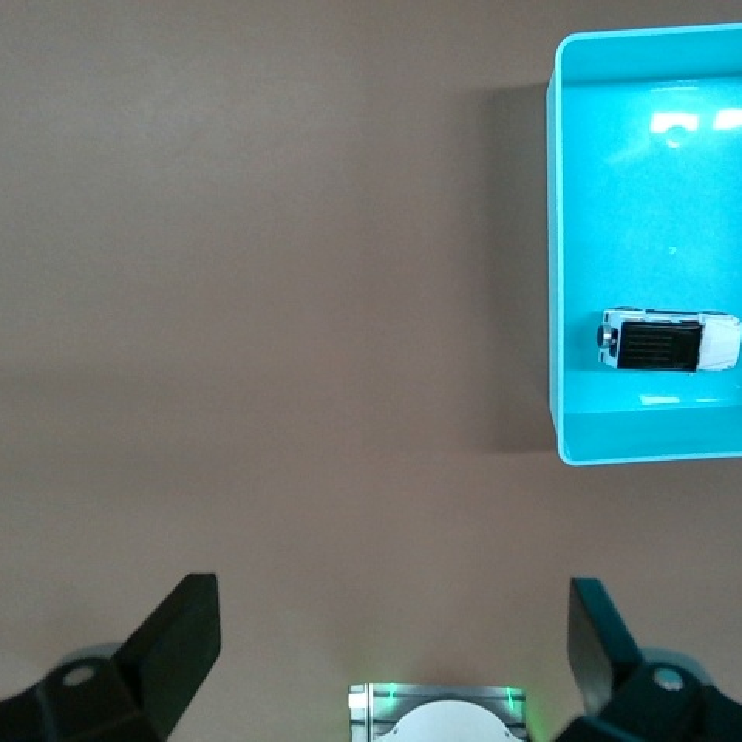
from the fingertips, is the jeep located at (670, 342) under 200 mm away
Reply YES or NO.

NO

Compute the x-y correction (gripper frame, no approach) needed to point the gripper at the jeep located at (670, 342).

right by 212 mm, up by 46 mm

